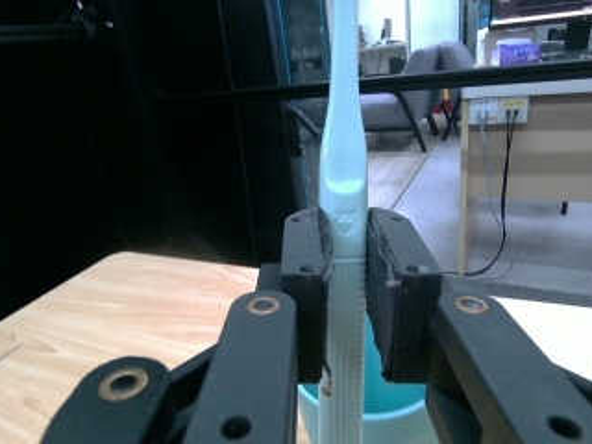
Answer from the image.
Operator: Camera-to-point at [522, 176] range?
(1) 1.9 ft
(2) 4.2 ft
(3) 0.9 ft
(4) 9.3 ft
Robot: 2
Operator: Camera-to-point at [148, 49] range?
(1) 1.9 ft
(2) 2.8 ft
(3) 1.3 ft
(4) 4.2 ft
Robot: 4
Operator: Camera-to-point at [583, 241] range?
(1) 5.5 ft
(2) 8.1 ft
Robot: 1
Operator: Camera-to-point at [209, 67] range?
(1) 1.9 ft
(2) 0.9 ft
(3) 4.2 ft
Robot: 3
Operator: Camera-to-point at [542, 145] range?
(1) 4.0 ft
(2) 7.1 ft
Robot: 1
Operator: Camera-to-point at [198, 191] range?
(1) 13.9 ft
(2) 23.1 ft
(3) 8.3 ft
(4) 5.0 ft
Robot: 4
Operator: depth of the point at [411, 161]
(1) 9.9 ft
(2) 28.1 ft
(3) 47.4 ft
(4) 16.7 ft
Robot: 1
